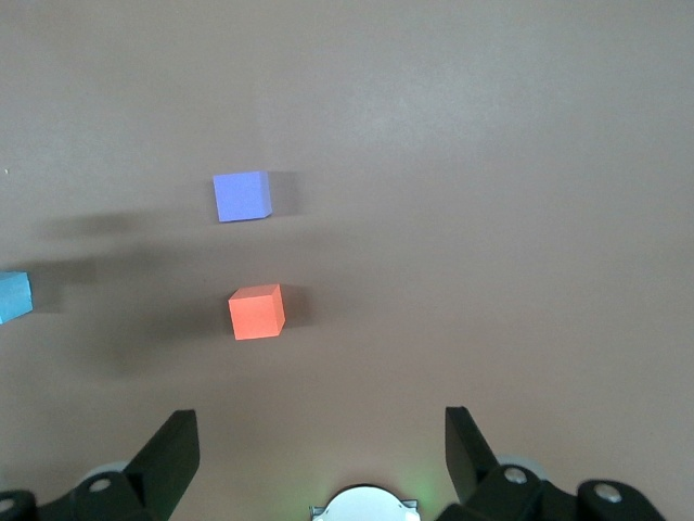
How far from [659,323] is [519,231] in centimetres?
26.8

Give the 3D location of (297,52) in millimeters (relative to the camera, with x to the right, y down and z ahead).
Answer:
(-69, -278, 554)

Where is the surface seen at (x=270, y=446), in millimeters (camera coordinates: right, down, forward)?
(-132, 307, 695)

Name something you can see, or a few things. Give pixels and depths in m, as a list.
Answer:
- purple block (240, 197): 0.543 m
- orange block (257, 313): 0.577 m

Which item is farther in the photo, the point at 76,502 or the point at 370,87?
the point at 370,87

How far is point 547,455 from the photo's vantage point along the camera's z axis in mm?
692

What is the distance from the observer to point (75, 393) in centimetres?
67.5

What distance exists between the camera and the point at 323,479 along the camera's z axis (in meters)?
0.709

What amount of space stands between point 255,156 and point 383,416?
1.470 feet

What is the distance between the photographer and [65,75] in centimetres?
56.4

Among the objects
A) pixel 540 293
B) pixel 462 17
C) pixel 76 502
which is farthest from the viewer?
pixel 540 293

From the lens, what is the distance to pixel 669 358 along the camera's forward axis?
2.128 ft

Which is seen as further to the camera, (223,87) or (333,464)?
(333,464)

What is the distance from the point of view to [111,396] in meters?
0.676

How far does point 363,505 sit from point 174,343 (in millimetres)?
403

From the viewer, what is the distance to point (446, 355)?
0.653 m

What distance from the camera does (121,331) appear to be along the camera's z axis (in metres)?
0.650

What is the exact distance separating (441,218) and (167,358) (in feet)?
1.558
